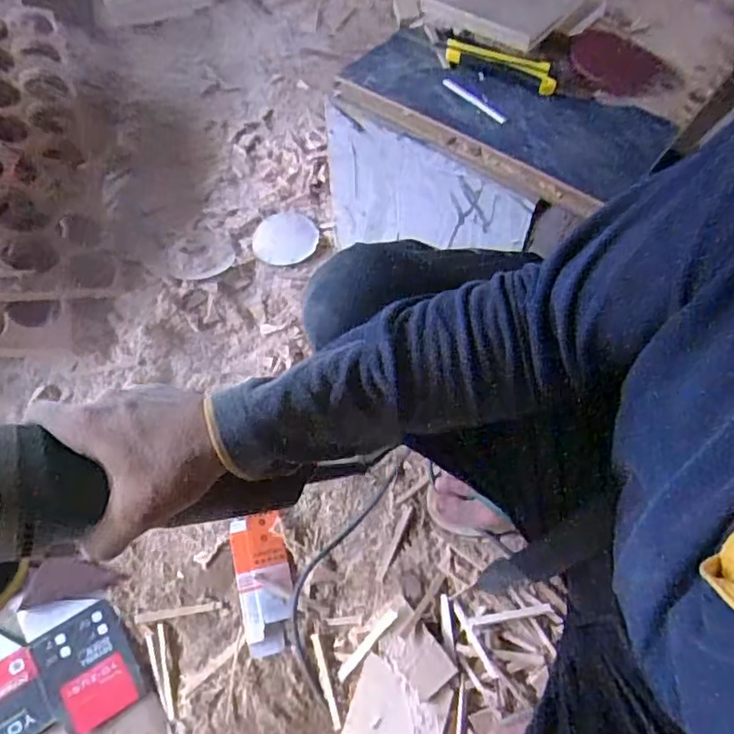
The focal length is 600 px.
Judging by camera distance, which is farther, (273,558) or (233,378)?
(233,378)

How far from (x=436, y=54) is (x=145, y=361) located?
0.506 m

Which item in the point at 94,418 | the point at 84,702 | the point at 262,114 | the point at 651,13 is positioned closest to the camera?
the point at 94,418

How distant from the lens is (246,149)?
3.197ft

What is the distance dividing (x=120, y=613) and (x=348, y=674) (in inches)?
9.98

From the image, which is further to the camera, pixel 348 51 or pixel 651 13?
pixel 348 51

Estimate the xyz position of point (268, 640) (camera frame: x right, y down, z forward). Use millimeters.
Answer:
(-105, 291, 641)

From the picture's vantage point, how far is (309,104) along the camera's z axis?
1019 millimetres

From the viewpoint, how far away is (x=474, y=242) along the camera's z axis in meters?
0.685

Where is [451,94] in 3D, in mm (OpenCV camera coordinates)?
(91, -291, 644)

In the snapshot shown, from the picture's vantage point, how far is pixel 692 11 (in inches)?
28.17

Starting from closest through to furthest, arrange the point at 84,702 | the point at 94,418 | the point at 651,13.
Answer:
the point at 94,418
the point at 84,702
the point at 651,13

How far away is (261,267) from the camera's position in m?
0.856

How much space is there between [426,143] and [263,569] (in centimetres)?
49.4

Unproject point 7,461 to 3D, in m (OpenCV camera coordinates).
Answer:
(-0.203, 0.053, 0.341)

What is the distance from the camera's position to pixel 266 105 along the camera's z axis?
3.373ft

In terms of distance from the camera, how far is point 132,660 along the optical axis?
633mm

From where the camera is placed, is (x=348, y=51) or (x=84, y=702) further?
(x=348, y=51)

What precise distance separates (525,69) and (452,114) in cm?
11.0

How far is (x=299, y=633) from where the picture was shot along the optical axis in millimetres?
649

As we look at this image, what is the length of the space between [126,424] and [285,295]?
0.505m

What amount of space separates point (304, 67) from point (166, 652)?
0.945 meters

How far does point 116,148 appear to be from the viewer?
3.145ft
